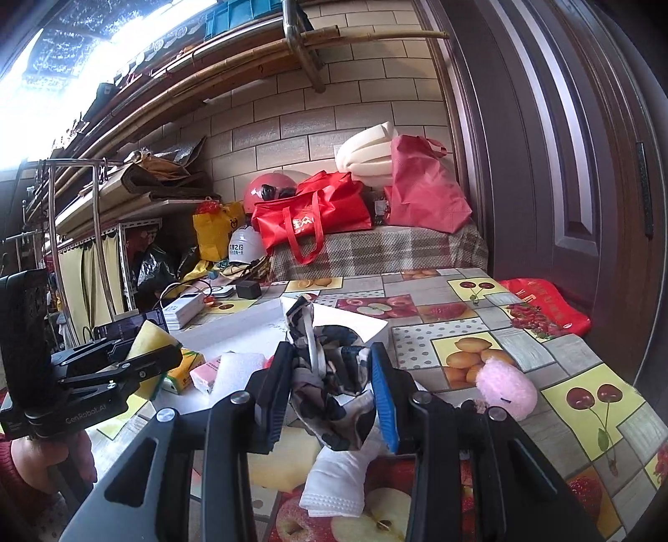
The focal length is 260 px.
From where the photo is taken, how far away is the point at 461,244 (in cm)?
71.0

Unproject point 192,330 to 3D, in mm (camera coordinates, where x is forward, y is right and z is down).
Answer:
(382, -232, 80)

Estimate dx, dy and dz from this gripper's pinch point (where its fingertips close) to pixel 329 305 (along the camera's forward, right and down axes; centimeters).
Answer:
(42.6, -0.5, 1.3)

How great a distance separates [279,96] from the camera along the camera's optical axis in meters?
1.04

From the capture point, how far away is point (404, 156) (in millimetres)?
721

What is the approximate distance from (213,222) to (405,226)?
762mm

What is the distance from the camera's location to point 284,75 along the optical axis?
998 millimetres

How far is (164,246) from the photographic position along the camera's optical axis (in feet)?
3.48

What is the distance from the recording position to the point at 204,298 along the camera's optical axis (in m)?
0.63

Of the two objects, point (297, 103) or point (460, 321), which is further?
point (297, 103)

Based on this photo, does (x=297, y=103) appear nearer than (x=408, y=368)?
No

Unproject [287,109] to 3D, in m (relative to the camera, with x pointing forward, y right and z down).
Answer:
(1.054, -0.217, -0.860)

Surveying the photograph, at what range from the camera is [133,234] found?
981mm

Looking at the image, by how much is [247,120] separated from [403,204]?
950 mm

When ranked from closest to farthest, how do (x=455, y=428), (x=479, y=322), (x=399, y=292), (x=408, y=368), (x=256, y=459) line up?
(x=455, y=428) → (x=256, y=459) → (x=408, y=368) → (x=479, y=322) → (x=399, y=292)

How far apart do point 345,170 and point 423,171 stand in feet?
0.93

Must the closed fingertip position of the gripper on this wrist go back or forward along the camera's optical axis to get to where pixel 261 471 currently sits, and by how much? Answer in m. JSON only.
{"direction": "forward", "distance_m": 0.025}

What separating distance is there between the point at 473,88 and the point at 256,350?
999mm

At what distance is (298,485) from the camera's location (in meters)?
0.15

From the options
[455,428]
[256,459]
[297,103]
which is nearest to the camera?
[455,428]

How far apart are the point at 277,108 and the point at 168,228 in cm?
86.7

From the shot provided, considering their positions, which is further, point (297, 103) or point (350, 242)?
point (297, 103)

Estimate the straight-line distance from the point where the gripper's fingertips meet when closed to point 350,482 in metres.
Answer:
0.10

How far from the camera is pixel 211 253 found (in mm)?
1036

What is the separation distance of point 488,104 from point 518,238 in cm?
47.4

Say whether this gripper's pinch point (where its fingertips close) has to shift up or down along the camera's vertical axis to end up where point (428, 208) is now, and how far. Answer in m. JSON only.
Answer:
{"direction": "up", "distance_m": 0.262}

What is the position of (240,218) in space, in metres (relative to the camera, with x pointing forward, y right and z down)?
(1.102, -0.412, -0.295)
